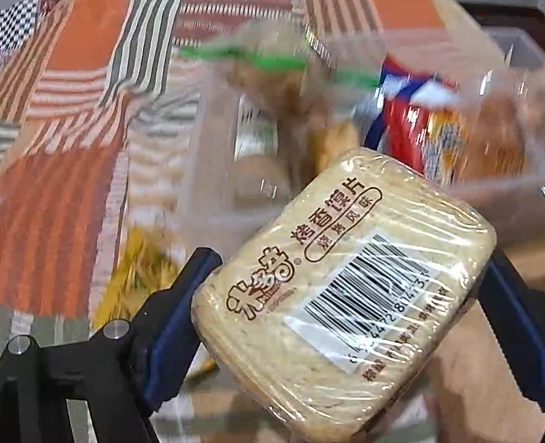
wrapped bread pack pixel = (344, 296)
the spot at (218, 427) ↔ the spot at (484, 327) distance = 15.3 centimetres.
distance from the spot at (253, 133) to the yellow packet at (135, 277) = 10.7 centimetres.
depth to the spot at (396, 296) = 8.6 centimetres.
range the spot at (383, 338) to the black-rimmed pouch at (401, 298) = Can't see any black-rimmed pouch.
